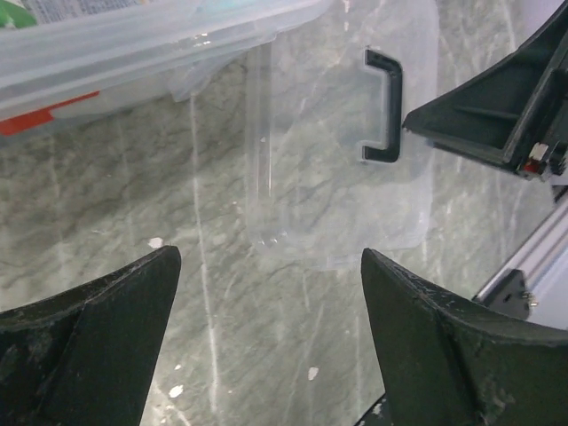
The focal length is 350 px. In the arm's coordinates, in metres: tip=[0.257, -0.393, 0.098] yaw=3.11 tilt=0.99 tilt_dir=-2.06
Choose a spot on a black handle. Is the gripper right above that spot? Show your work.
Black handle: pixel (375, 59)
Spot straight below the gripper: (212, 242)
Gap right in the picture ≈ 0.139 m
Gap up in the picture ≈ 0.144 m
Picture right, in the arm's axes = (cos(yaw), sin(yaw)) = (cos(3.11), sin(3.11)) = (-1.000, 0.032)
Picture up, in the arm's axes = (-sin(yaw), cos(yaw)) = (-0.032, -1.000)
Move = gap right × picture right + gap up × picture up = 0.139 × (-1.000, 0.032) + 0.144 × (-0.032, -1.000) = (-0.144, -0.140) m
Goal = tip + move = (0.257, -0.393) + (-0.144, -0.140) = (0.113, -0.533) m
Length of the move = √((-0.144)² + (-0.140)²) = 0.201 m
Lined up (within 0.02 m)? 0.201 ≥ 0.02, so no
